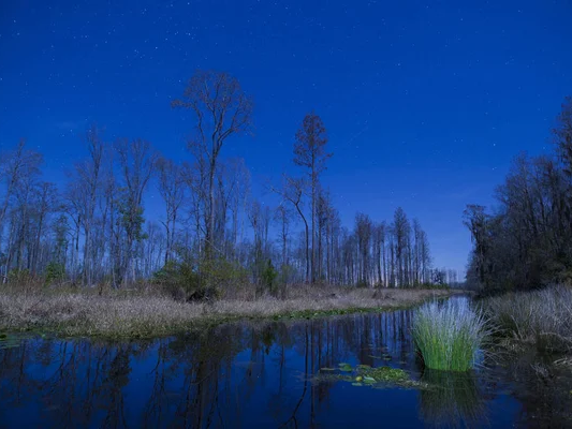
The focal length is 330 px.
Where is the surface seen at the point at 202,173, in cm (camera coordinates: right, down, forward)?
(-763, -376, 2989)

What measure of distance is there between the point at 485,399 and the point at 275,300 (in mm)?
13376

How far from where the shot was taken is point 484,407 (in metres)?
4.17

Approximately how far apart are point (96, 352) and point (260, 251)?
558 inches

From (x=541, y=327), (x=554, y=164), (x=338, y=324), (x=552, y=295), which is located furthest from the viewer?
(x=554, y=164)

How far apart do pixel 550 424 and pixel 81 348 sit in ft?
26.7

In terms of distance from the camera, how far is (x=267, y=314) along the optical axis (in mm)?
14230

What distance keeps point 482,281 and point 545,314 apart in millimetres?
29704

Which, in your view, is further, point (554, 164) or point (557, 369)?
point (554, 164)

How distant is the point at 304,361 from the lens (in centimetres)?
704

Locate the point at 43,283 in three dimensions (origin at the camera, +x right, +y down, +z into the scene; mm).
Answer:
(-10217, 2923, 13896)

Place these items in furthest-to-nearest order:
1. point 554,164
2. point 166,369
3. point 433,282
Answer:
point 433,282 → point 554,164 → point 166,369

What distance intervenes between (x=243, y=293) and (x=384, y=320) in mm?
7259

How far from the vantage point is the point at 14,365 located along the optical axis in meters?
5.64

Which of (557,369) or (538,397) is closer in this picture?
(538,397)

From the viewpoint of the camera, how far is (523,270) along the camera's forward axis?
887 inches

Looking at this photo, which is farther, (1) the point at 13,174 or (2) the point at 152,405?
(1) the point at 13,174

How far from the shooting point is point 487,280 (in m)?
30.3

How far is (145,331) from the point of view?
351 inches

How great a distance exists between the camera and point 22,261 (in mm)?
42322

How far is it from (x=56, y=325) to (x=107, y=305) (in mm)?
1702

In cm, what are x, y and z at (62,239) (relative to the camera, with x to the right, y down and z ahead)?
(-3255, 370, 4805)

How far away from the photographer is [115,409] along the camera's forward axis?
13.1 feet
